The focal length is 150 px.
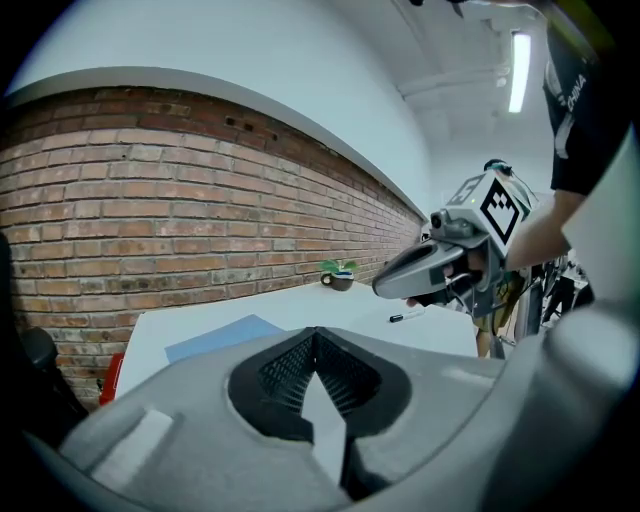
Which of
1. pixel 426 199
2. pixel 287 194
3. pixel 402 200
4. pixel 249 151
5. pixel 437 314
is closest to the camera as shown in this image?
pixel 437 314

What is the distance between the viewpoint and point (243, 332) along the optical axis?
11.30 inches

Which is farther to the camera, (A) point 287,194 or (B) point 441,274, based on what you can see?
(A) point 287,194

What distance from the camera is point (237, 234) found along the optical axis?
52.3 centimetres

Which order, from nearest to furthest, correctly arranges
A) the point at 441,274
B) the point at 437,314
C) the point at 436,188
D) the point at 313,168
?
the point at 441,274 → the point at 437,314 → the point at 313,168 → the point at 436,188

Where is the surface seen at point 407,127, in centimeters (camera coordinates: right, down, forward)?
(110.4, -150.4, 133.8)

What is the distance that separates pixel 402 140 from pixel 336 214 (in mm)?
1251

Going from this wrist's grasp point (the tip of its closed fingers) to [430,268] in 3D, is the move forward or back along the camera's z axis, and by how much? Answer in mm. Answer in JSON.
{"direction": "forward", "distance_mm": 22}

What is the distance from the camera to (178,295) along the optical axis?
398 mm

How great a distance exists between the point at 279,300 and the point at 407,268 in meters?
0.406

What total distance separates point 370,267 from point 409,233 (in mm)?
1250

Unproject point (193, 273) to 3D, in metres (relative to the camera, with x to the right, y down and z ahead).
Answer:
(-0.413, 0.071, 0.431)

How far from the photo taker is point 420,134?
1828 mm

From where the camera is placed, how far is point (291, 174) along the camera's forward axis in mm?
640

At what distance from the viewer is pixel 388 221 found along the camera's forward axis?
141.1 centimetres

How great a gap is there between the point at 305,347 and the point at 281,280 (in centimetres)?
60.7

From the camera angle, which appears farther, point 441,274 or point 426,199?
point 426,199

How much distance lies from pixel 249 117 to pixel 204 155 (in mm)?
250

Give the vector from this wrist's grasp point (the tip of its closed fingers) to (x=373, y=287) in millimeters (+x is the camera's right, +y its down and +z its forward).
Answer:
(59, -13, 57)

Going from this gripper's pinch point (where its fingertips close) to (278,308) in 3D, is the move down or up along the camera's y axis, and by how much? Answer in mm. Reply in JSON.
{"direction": "down", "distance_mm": 107}

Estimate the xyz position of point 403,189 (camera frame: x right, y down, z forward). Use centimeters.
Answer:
(83.8, -60.3, 126.3)

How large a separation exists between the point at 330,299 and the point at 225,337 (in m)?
0.339

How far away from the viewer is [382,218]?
51.36 inches

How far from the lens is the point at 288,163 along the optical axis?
62.1 cm

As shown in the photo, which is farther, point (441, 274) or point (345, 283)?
point (345, 283)

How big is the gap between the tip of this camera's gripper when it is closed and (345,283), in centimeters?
48.5

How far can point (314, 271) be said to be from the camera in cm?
80.9
